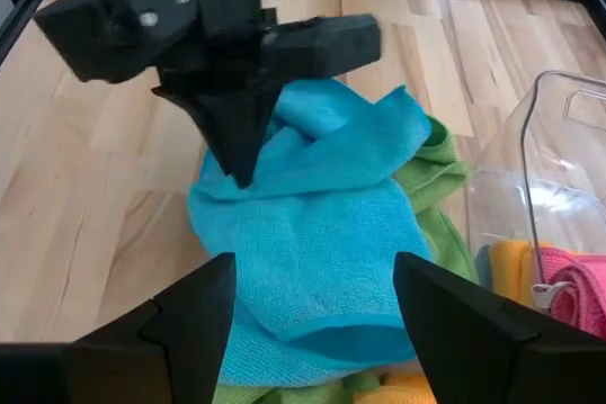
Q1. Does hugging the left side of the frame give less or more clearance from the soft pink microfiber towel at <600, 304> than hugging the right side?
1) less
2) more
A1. 2)

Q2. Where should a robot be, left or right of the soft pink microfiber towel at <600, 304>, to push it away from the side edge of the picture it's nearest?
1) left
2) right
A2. 2)

